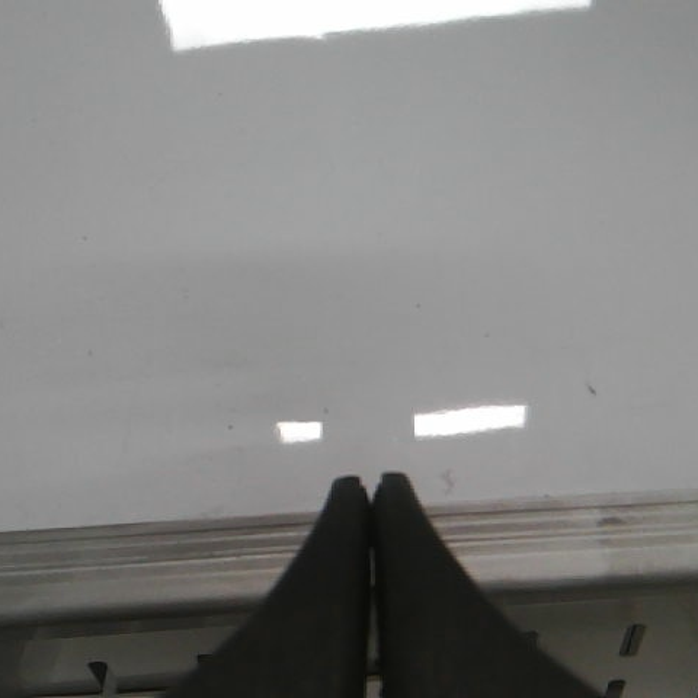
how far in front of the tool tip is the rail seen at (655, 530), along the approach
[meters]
0.045 m
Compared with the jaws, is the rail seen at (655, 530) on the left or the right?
Right
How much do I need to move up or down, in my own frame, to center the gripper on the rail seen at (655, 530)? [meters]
0.034 m down
